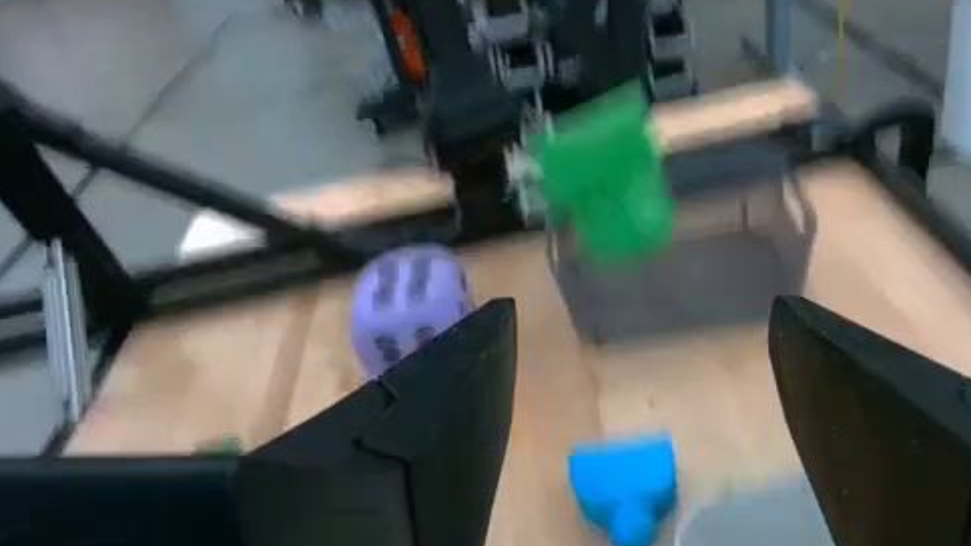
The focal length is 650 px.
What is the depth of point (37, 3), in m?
5.034
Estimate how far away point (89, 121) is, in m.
3.124
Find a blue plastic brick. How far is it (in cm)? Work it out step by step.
Location: (622, 474)
Edge pixels: (579, 502), (675, 493)
Size in the image = sqrt((675 - 579)^2 + (502 - 493)^2) = 96 px
Real size ≈ 5.5 cm
Distance from the camera = focal length * real size / size in the image = 650 * 5.5 / 96 = 37.2 cm
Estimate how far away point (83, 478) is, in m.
0.034
